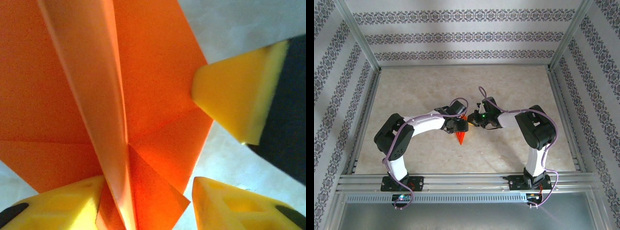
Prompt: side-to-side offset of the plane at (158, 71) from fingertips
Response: right 0.3 cm

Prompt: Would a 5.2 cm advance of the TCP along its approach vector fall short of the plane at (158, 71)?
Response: no

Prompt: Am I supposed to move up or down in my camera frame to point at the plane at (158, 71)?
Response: up

